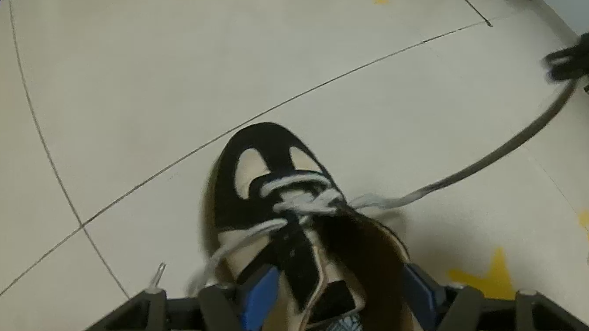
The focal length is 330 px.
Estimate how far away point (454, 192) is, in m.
0.386
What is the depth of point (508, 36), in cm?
96.8
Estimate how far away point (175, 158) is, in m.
0.257
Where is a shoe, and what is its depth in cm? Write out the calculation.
Location: (284, 213)
Edges: (222, 251), (393, 234)
Size in the image = √((393 − 222)² + (251 − 234)²) = 172 px
Real size ≈ 10.6 cm
Distance from the camera = focal length × real size ÷ size in the image = 330 × 10.6 ÷ 172 = 20.3 cm
